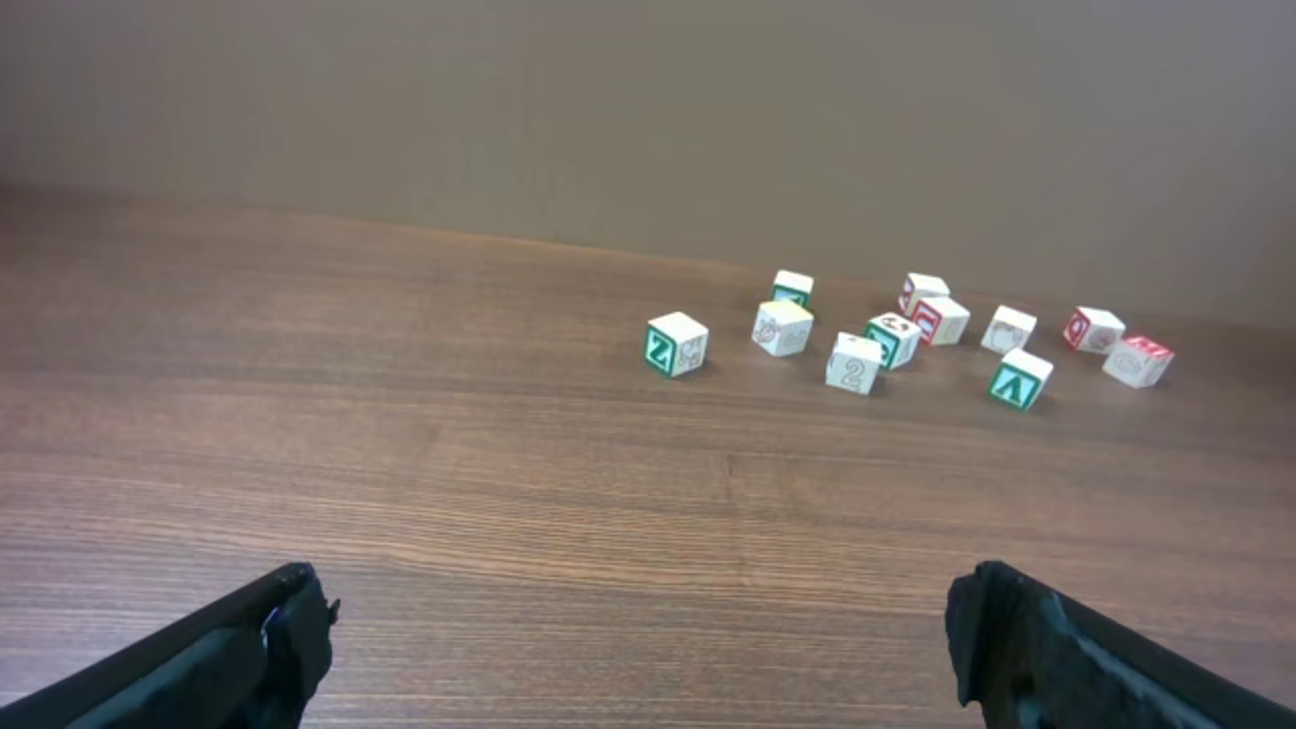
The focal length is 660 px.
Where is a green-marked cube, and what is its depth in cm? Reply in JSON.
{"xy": [1023, 371], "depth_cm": 46.2}
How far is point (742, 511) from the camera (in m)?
0.343
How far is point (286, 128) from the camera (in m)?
0.550
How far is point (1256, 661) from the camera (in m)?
0.305
